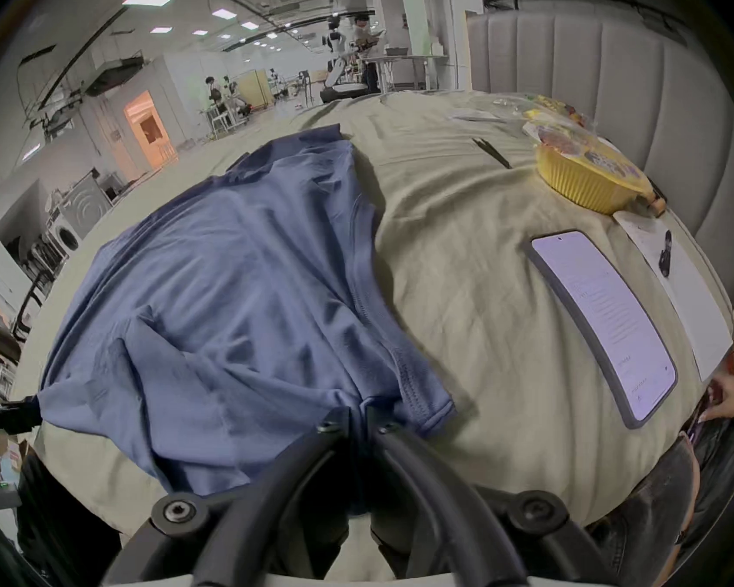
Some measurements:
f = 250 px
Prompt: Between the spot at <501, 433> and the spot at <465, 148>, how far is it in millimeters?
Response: 351mm

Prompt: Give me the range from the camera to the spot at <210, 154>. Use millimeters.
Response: 598mm

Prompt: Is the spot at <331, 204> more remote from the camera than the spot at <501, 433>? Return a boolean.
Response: true

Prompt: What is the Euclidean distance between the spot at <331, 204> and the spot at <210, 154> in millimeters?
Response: 700mm

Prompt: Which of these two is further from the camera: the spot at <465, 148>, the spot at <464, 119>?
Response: the spot at <464, 119>

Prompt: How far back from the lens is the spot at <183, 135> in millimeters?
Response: 4414mm

